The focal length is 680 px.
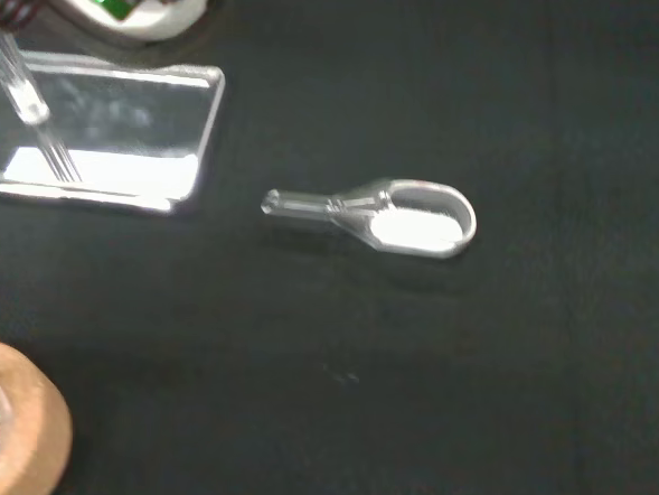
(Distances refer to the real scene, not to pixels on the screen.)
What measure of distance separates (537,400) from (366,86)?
21.0 cm

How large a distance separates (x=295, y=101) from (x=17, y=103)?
153mm

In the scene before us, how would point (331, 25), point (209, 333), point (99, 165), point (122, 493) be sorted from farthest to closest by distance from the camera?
point (331, 25), point (99, 165), point (209, 333), point (122, 493)

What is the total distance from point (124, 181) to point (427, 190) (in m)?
0.165

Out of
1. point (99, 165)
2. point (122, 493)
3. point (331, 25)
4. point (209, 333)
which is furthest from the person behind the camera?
point (331, 25)

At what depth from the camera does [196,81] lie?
418 mm

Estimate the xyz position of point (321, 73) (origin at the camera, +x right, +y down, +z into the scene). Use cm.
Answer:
(-0.5, -10.6, 41.9)

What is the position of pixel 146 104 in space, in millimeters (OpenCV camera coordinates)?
(-109, -85, 407)

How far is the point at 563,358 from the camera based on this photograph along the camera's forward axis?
1.021ft

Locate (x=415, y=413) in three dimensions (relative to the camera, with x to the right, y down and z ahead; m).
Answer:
(0.038, 0.073, 0.298)

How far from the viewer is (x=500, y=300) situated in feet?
1.075

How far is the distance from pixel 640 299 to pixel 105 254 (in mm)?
264

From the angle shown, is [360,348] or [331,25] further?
[331,25]

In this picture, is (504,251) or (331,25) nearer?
(504,251)

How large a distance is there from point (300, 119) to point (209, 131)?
0.053 metres

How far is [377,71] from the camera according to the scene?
419 mm

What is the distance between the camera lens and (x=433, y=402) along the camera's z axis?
301mm

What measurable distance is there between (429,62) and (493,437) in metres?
0.235

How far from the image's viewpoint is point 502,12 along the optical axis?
44.6 centimetres

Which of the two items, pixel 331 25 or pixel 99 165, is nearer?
pixel 99 165

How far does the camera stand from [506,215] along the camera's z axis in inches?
14.07

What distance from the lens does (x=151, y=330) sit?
32.6 centimetres

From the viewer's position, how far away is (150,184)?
14.79 inches
